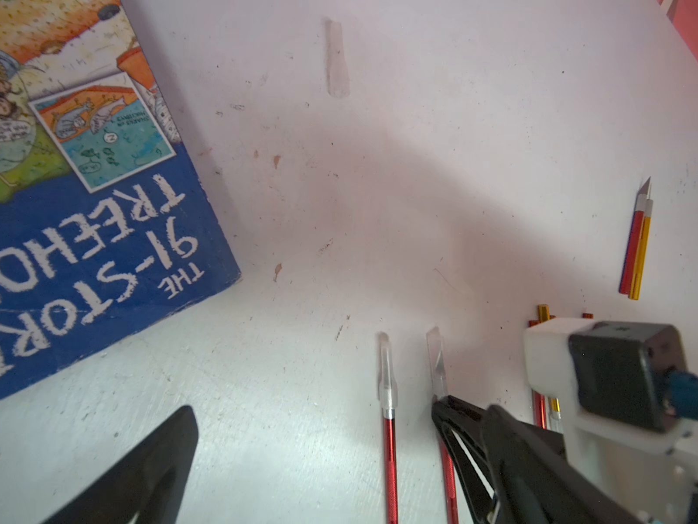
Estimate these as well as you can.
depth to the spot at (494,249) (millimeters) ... 256
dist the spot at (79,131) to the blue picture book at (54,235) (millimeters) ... 41
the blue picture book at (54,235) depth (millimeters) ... 111
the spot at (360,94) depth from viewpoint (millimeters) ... 202
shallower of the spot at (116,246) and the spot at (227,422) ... spot at (116,246)
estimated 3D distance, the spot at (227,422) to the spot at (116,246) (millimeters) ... 106
